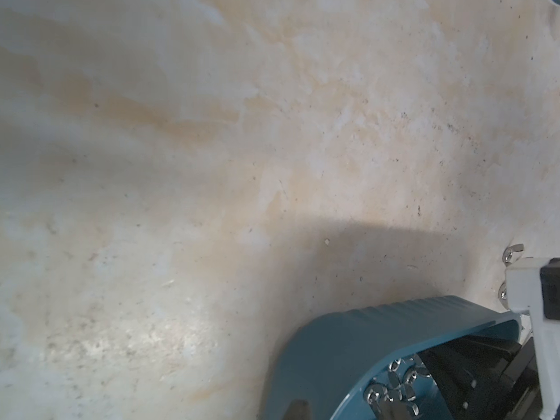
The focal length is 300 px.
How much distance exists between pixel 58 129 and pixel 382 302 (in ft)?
0.688

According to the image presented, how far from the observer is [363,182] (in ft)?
0.615

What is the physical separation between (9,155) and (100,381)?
0.297ft

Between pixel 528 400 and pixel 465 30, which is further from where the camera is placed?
pixel 465 30

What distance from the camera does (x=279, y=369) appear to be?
0.583 ft

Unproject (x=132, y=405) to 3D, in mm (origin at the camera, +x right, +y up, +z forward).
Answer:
(-68, -88, 151)

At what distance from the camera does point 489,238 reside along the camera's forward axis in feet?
0.963

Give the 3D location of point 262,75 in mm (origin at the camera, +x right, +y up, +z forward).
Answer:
(-6, 56, 145)

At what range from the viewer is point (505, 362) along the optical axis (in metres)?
0.183

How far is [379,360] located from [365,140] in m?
0.117

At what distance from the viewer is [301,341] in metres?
0.178

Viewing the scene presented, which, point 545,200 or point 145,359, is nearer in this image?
point 145,359

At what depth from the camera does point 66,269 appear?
0.128 m

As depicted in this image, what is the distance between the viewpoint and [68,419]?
0.140m

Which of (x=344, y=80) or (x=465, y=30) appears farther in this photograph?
(x=465, y=30)

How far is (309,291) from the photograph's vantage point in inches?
7.36

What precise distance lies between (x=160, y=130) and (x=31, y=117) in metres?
0.036
